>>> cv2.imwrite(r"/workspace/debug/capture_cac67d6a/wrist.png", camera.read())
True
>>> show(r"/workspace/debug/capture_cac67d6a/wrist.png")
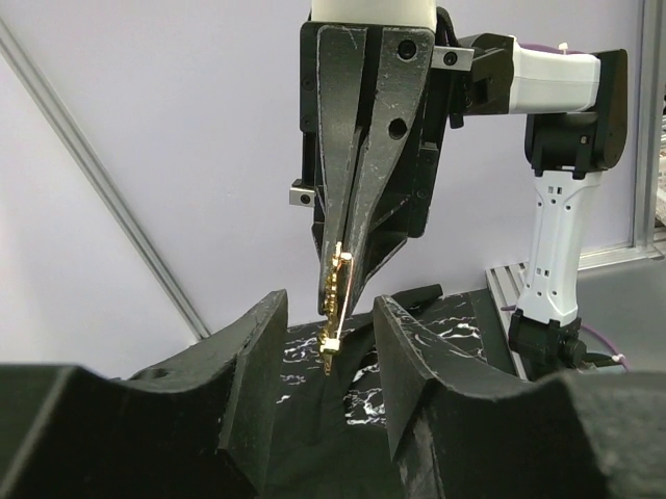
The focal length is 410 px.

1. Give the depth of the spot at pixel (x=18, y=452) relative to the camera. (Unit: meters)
0.031
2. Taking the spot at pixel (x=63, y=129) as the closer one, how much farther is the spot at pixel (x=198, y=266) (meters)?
0.175
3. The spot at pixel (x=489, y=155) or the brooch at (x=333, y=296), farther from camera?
spot at pixel (x=489, y=155)
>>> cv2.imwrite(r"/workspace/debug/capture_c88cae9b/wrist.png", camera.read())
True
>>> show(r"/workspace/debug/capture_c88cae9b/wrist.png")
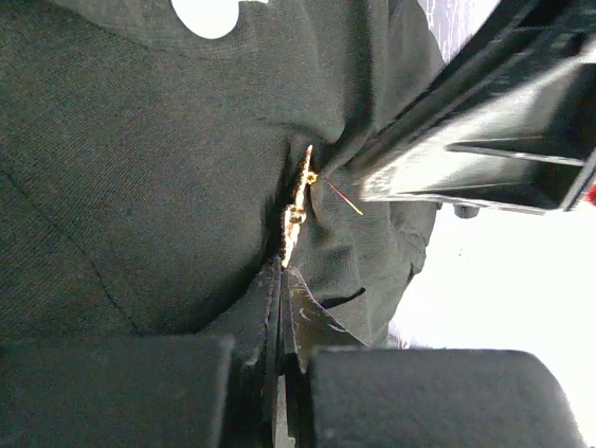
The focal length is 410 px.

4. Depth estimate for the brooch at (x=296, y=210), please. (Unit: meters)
0.149
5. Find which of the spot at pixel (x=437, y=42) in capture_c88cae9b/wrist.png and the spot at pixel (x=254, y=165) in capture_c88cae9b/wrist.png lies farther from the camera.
spot at pixel (x=437, y=42) in capture_c88cae9b/wrist.png
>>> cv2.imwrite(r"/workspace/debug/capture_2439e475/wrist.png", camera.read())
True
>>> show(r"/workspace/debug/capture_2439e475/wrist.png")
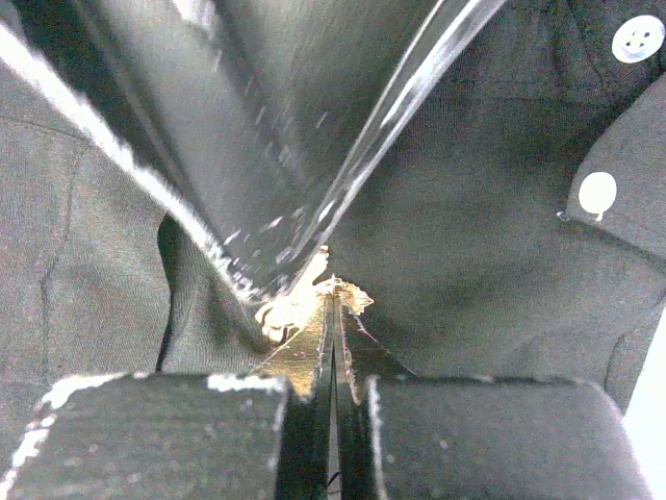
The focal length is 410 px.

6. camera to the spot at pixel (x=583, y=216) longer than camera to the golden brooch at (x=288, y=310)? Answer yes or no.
no
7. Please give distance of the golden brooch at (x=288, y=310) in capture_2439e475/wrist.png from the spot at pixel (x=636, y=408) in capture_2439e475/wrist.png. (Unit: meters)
0.154
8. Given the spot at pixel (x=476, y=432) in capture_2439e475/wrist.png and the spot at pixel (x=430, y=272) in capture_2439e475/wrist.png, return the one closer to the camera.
spot at pixel (x=476, y=432) in capture_2439e475/wrist.png
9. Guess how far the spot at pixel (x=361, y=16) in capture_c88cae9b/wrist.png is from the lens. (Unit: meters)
0.136
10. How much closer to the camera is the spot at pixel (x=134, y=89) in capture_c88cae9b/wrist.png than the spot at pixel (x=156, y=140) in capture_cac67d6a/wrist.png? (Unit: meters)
0.728
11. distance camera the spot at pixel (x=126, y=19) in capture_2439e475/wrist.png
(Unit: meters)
0.057
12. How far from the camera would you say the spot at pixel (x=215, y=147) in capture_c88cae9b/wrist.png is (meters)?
0.110
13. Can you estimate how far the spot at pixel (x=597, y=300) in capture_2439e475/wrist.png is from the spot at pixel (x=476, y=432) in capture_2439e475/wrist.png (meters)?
0.130
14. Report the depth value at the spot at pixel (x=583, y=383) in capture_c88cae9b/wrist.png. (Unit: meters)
0.667
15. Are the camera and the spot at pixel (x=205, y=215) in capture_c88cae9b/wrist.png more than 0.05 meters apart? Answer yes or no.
yes
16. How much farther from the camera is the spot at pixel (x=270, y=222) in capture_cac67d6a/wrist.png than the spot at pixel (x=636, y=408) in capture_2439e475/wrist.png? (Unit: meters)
0.709
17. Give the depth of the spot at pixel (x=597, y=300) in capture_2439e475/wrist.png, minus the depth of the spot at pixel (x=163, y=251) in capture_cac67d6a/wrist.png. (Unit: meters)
-0.819
